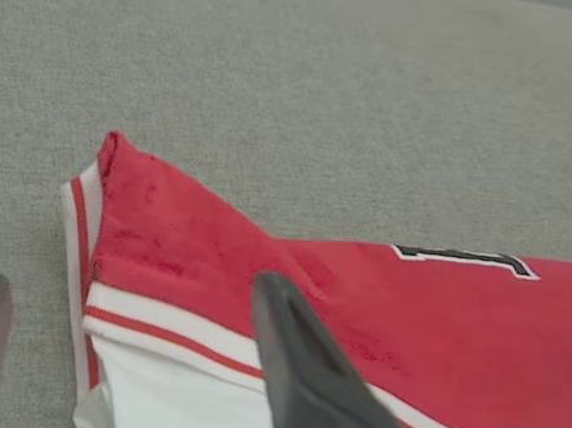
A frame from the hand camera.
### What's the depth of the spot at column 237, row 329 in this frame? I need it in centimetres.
The depth is 21.2 centimetres.

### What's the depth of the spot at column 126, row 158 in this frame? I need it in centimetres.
The depth is 20.8 centimetres.

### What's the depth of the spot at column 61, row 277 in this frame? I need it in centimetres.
The depth is 21.7 centimetres.

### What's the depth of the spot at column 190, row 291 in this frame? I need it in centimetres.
The depth is 20.8 centimetres.

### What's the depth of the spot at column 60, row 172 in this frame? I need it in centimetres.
The depth is 24.5 centimetres.

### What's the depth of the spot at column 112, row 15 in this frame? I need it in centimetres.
The depth is 32.6 centimetres.

